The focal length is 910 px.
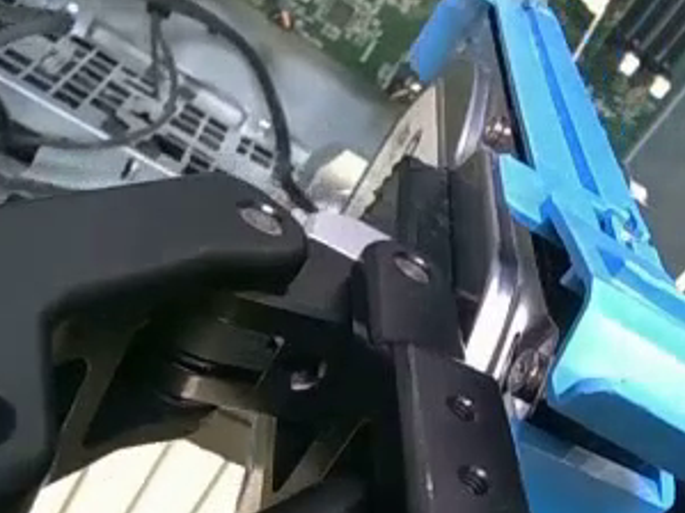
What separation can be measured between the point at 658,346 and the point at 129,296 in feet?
0.216

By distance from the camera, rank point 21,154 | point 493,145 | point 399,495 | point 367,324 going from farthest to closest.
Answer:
point 21,154, point 493,145, point 367,324, point 399,495

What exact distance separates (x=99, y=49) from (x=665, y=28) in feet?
0.940

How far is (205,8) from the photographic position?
0.472 meters

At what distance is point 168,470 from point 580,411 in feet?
1.750

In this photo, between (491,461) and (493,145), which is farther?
(493,145)

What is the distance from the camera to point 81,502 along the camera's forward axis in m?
0.625

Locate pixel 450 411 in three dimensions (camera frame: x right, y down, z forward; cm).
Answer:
(1.1, 1.6, 9.2)

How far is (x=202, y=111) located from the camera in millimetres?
499

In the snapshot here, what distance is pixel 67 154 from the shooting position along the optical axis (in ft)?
1.402

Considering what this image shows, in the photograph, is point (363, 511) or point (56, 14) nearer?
point (363, 511)

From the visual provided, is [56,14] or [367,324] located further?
[56,14]

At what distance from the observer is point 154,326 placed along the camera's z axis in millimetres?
106

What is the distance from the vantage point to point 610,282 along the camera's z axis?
118mm

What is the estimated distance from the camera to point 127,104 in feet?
1.504

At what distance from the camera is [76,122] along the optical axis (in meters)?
0.420

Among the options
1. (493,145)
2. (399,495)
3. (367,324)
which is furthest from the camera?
(493,145)

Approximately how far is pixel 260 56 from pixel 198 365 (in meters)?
0.392

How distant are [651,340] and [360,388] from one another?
40 millimetres

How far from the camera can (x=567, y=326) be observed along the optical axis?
4.76 inches

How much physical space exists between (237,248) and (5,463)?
0.041m

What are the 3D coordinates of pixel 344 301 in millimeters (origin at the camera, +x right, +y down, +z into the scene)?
(0, 6, 114)

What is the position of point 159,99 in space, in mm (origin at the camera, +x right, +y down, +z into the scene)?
(-90, -77, 479)
